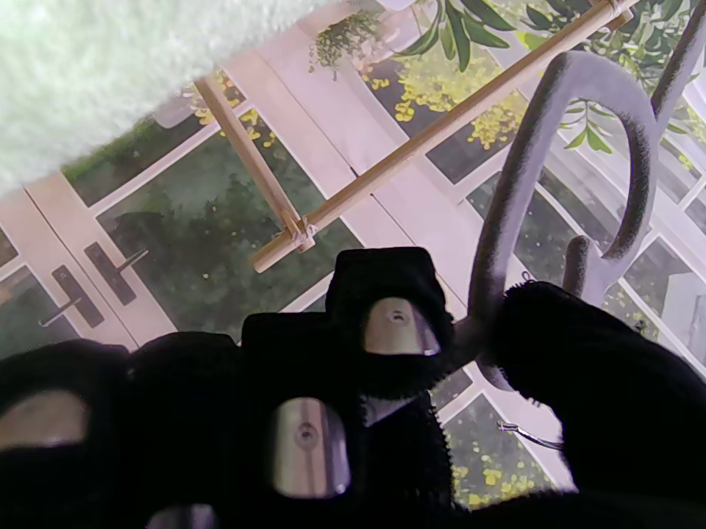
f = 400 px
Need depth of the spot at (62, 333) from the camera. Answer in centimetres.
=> 37.7 cm
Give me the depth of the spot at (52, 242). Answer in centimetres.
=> 38.2 cm
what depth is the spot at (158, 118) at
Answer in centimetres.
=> 42.0 cm
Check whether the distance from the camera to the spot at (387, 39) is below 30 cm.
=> No
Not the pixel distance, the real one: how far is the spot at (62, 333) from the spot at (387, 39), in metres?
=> 0.505 m
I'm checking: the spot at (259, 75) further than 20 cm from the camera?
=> Yes
